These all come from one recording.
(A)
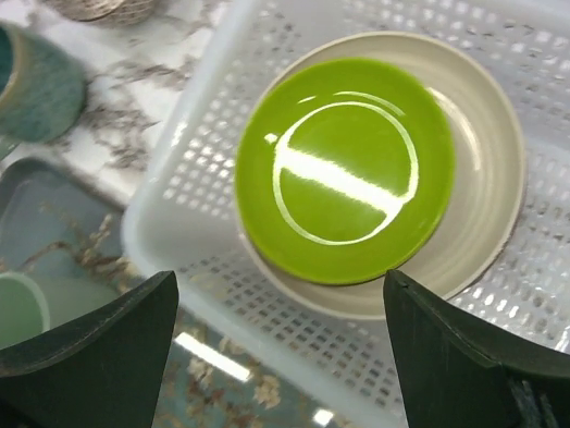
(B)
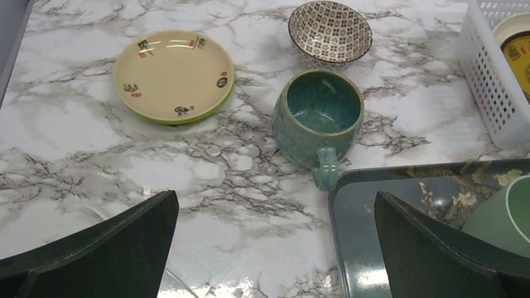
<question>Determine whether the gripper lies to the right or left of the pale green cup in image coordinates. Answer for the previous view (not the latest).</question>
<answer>right</answer>
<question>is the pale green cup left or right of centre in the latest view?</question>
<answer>right</answer>
